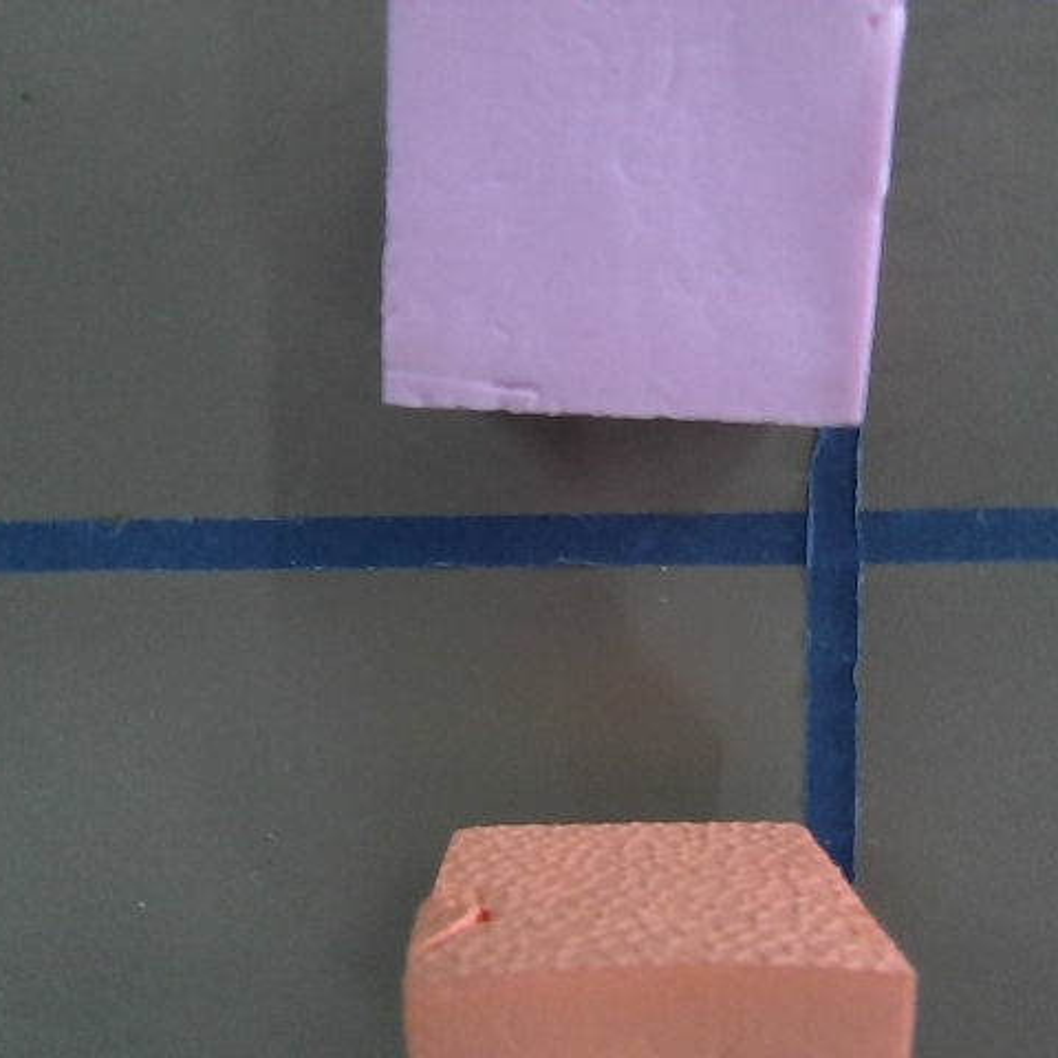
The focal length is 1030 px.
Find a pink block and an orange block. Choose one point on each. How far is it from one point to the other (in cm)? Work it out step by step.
Pink block: pixel (638, 186), depth ≈ 12.3 cm
Orange block: pixel (638, 937), depth ≈ 12.1 cm
Offset across the image ≈ 8.9 cm
Depth offset = 12.3 - 12.1 = 0.2 cm
Total distance = √(offset across the image² + depth offset²) = √(8.9² + 0.2²) = 8.9 cm
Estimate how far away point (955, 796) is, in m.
0.191
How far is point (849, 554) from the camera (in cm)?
18.5
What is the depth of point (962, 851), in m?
0.192
